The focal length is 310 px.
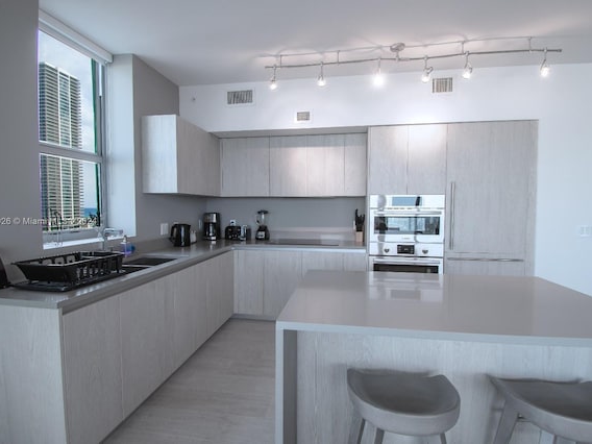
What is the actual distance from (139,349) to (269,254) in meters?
1.70

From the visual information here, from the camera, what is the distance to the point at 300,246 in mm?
3363

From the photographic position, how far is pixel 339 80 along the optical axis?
3.27 metres

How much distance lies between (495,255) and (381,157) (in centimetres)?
151

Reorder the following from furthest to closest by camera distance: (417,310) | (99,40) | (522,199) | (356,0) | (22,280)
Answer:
(522,199), (99,40), (356,0), (22,280), (417,310)

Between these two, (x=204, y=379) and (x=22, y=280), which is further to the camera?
(x=204, y=379)

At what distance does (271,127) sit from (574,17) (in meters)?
2.61

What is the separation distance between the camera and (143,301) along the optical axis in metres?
1.97

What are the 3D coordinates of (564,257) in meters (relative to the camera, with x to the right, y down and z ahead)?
(2.68, 0.36, 3.06)

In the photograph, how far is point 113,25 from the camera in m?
2.31

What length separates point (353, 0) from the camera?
80.7 inches

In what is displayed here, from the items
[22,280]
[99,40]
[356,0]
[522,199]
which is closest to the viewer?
[22,280]

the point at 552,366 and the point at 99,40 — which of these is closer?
the point at 552,366

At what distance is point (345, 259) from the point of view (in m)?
3.30

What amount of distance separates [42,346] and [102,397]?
45cm

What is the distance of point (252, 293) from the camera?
3488 millimetres

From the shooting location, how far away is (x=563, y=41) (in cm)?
255

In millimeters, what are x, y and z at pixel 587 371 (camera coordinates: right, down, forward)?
(1286, 660, 1354)

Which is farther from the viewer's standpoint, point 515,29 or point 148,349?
point 515,29

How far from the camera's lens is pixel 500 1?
205 cm

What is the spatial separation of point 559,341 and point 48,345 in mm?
2074

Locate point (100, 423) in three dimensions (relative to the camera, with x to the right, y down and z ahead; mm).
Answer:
(-1034, 1068, 1634)

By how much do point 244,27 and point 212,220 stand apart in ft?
7.41
